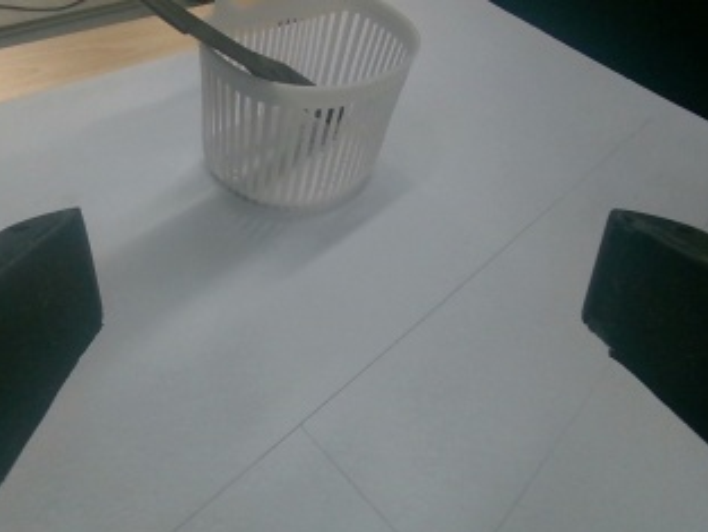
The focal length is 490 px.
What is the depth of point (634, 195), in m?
0.400
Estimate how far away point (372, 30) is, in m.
0.329
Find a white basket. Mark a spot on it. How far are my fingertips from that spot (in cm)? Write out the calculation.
Where the fingertips would meet: at (331, 250), depth ≈ 10.8 cm
White basket: at (290, 136), depth ≈ 26.4 cm
Ahead = object depth - fingertip depth = 26.4 - 10.8 = 15.6 cm
Right of the fingertips ≈ -1.5 cm
Down from the fingertips ≈ -6.8 cm
Distance = √(ahead² + right² + down²) = √(15.6² + (-1.5)² + (-6.8)²) = 17.1 cm
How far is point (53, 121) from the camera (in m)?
0.333
